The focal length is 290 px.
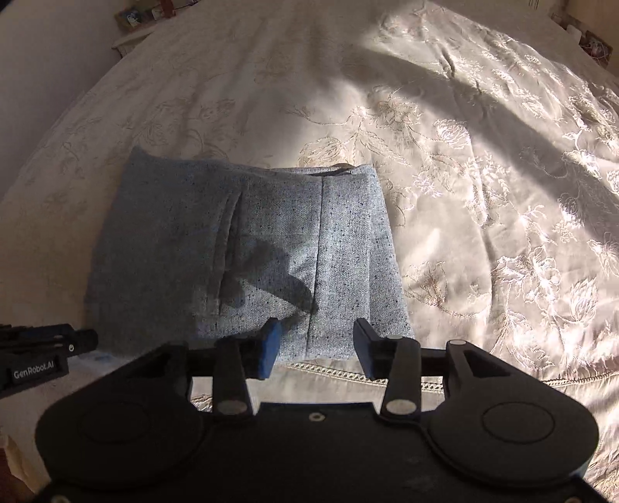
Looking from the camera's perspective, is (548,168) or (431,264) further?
(548,168)

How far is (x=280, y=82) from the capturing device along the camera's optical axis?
0.380 metres

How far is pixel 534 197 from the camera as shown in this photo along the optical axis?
269mm

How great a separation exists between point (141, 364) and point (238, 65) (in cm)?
52.2

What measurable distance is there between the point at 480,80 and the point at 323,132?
32.7cm

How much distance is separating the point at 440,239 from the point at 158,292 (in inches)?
9.81

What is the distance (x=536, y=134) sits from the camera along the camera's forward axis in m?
0.316

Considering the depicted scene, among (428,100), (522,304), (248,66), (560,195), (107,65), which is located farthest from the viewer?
(107,65)

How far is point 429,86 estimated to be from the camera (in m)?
0.360

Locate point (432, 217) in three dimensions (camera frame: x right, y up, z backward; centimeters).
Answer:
(11.0, 3.8, -26.2)

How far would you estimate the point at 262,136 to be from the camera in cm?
32.3

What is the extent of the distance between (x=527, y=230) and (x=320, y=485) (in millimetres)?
316

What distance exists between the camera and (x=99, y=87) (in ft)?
1.587

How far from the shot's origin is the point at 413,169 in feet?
0.947

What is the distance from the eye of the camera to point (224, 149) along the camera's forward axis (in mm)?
318

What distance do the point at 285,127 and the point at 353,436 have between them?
342 mm

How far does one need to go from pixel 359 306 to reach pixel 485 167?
242mm

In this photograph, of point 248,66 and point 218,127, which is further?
point 248,66

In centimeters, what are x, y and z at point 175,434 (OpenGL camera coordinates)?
(-2.8, -3.5, -4.4)

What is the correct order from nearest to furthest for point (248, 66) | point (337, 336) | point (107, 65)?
point (337, 336) → point (248, 66) → point (107, 65)

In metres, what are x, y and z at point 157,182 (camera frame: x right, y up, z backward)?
(-0.175, 0.081, -0.270)

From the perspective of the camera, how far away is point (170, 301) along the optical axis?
0.199 metres

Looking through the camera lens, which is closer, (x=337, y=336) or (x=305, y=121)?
(x=337, y=336)
